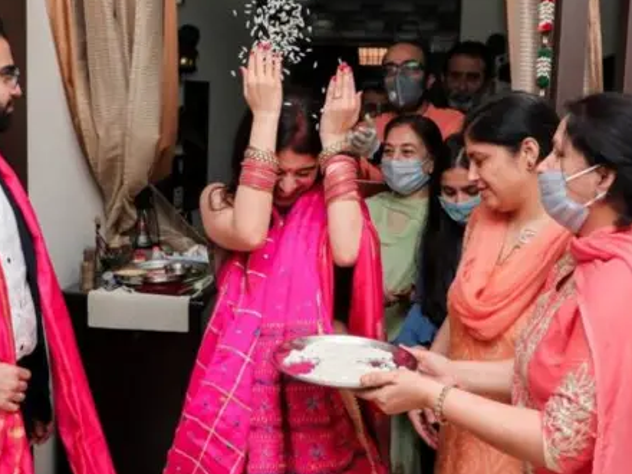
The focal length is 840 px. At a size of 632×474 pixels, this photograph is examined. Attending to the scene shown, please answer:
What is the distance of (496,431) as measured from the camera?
1389 mm

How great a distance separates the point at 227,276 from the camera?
1.84m

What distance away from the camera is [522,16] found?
2470 millimetres

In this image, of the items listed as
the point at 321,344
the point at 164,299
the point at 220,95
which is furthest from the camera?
the point at 220,95

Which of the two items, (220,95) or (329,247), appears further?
(220,95)

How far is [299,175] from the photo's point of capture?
1799 mm

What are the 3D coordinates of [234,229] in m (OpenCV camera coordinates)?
(-0.17, -0.02, 1.72)

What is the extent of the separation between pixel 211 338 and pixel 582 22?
45.8 inches

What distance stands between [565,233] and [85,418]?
113 centimetres

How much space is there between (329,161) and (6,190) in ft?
2.34

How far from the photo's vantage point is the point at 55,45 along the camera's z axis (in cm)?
271

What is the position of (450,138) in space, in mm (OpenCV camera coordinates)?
(383, -281, 2436)

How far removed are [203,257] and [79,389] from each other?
45.7 inches

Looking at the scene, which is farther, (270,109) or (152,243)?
(152,243)

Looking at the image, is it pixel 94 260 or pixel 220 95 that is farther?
pixel 220 95

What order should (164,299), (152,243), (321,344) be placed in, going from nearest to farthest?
(321,344) → (164,299) → (152,243)

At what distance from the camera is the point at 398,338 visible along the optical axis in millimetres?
2382

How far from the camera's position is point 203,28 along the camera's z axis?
178 inches

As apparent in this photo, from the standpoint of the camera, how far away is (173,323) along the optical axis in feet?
8.65

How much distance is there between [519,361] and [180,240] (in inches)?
73.8

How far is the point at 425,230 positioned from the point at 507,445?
46.9 inches

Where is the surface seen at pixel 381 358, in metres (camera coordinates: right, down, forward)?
(0.13, 0.24, 1.68)

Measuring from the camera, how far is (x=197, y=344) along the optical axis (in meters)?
2.68
